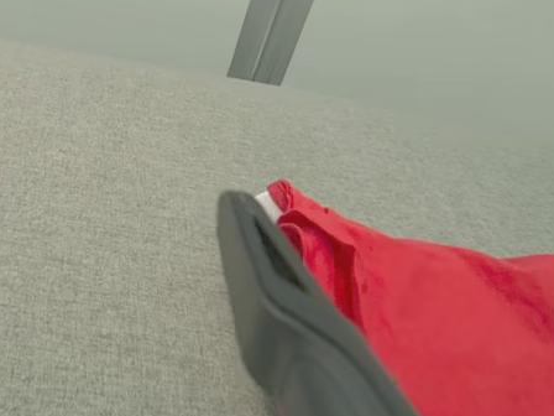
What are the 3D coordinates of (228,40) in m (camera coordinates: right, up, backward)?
(-0.059, 0.215, -0.781)

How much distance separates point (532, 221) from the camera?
417mm

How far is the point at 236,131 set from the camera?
396 mm

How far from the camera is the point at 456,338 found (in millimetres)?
248

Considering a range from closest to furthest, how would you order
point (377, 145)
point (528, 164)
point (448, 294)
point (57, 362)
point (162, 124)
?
1. point (57, 362)
2. point (448, 294)
3. point (162, 124)
4. point (377, 145)
5. point (528, 164)

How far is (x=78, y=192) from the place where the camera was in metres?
0.288

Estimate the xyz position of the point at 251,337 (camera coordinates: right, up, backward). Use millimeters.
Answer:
(-4, -18, -89)

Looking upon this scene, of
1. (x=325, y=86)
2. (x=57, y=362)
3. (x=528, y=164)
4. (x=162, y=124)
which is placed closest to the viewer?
(x=57, y=362)

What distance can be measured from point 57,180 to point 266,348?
232 mm

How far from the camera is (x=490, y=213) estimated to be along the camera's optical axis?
0.407 metres

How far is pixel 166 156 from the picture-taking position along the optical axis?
341 millimetres

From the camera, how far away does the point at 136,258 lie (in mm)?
267

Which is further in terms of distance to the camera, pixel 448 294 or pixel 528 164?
pixel 528 164

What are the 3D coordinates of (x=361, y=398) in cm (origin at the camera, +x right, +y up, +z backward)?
(0.9, -2.1, -7.5)

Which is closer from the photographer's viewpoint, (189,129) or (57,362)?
(57,362)

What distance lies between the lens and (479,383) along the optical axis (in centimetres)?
23.6

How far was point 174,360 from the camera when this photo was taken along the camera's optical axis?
0.233 metres

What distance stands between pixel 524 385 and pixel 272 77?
2.084ft

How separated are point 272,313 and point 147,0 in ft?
2.337

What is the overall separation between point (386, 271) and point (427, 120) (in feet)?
0.960

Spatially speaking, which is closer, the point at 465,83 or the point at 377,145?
the point at 377,145

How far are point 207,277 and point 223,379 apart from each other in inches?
2.03
